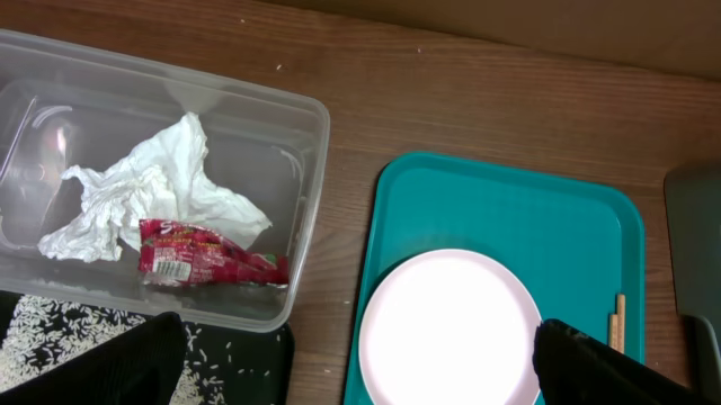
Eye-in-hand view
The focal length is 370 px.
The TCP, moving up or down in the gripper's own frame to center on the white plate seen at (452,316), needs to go 20 cm down.
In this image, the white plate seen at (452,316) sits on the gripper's right.
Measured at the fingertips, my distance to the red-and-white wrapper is 28 cm.
